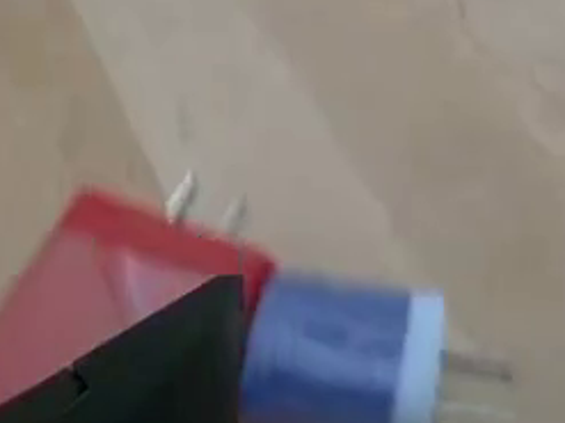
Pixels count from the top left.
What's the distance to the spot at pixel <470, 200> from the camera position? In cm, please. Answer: Somewhere near 18.3 cm.
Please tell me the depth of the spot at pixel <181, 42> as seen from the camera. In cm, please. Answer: 21.8 cm.
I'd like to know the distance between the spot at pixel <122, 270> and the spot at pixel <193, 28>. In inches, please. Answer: Close to 3.9 in.
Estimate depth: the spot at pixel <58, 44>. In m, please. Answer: Roughly 0.219 m from the viewpoint.
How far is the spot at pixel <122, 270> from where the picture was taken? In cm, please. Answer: Roughly 14.7 cm from the viewpoint.
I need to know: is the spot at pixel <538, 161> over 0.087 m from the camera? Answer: Yes.
